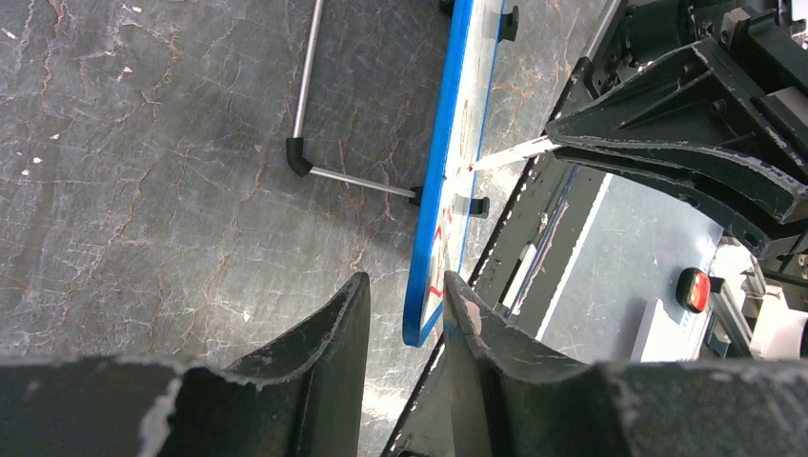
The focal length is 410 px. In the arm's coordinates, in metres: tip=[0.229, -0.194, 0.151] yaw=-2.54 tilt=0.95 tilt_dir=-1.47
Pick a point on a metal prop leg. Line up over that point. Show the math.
Metal prop leg: pixel (301, 166)
Where the gripper would land: (283, 243)
Offset right in the picture ≈ 0.012 m
Offset up in the picture ≈ 0.050 m
Picture right, in the arm's axes = (cos(yaw), sin(yaw)) = (cos(-2.54), sin(-2.54)) = (-0.824, -0.566)
Picture up, in the arm's axes = (-sin(yaw), cos(yaw)) = (0.566, -0.824)
Move = offset right × picture right + offset up × picture up = 0.012 × (-0.824, -0.566) + 0.050 × (0.566, -0.824) = (0.018, -0.048) m
Goal = tip + move = (0.229, -0.194) + (0.018, -0.048) = (0.247, -0.242) m
Length of the move = √(0.018² + (-0.048)²) = 0.051 m
Lined up before moving (within 0.02 m)? 0.051 ≥ 0.02, so no
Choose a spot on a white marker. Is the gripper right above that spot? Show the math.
White marker: pixel (536, 147)
Where the gripper would land: (283, 243)
Offset right in the picture ≈ 0.120 m
Offset up in the picture ≈ 0.060 m
Picture right, in the arm's axes = (cos(yaw), sin(yaw)) = (cos(-2.54), sin(-2.54)) = (-0.824, -0.566)
Picture up, in the arm's axes = (-sin(yaw), cos(yaw)) = (0.566, -0.824)
Move = offset right × picture right + offset up × picture up = 0.120 × (-0.824, -0.566) + 0.060 × (0.566, -0.824) = (-0.065, -0.117) m
Goal = tip + move = (0.229, -0.194) + (-0.065, -0.117) = (0.164, -0.311) m
Length of the move = √((-0.065)² + (-0.117)²) = 0.134 m
Lined up (within 0.02 m)? 0.134 ≥ 0.02, so no
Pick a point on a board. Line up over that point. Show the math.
Board: pixel (438, 216)
Where the gripper would land: (283, 243)
Offset right in the picture ≈ 0.000 m
Offset up in the picture ≈ 0.024 m
Picture right, in the arm's axes = (cos(yaw), sin(yaw)) = (cos(-2.54), sin(-2.54)) = (-0.824, -0.566)
Picture up, in the arm's axes = (-sin(yaw), cos(yaw)) = (0.566, -0.824)
Move = offset right × picture right + offset up × picture up = 0.000 × (-0.824, -0.566) + 0.024 × (0.566, -0.824) = (0.014, -0.020) m
Goal = tip + move = (0.229, -0.194) + (0.014, -0.020) = (0.243, -0.214) m
Length of the move = √(0.014² + (-0.020)²) = 0.024 m
Lined up before moving (within 0.02 m)? 0.024 ≥ 0.02, so no
